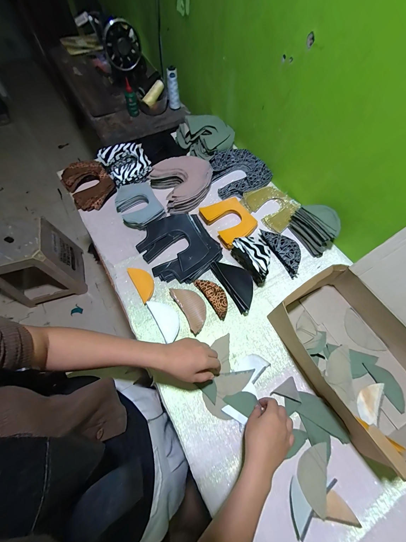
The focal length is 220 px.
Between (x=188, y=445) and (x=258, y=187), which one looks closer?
(x=188, y=445)

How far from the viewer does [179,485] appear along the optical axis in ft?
1.45

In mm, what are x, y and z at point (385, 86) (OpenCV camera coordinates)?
(367, -371, 442)

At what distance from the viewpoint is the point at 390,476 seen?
0.40 m

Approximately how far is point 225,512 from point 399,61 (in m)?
0.80

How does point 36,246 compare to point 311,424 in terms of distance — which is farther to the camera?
point 36,246

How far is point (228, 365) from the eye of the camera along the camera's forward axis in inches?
19.31

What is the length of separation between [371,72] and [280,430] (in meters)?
0.70

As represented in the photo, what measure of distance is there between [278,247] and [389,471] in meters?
0.50

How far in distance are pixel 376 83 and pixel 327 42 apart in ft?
0.42

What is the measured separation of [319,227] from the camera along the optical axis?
0.57 m

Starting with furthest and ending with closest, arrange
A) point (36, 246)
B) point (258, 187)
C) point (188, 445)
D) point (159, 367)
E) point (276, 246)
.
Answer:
point (36, 246), point (258, 187), point (276, 246), point (188, 445), point (159, 367)

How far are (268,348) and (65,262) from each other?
1.13m

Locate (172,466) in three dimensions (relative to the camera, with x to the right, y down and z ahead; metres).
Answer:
(-0.060, 0.378, 0.417)

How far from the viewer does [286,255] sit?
1.939ft

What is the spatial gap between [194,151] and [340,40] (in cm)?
44.4

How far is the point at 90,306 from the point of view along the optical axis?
4.246 feet

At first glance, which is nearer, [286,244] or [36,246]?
[286,244]

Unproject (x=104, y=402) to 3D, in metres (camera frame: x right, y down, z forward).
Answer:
(-0.139, 0.185, 0.303)

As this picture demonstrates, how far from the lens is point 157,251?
0.61m

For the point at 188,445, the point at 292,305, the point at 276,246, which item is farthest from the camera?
the point at 276,246

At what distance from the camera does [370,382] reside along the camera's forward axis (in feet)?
1.55

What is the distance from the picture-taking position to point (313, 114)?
54.4 centimetres
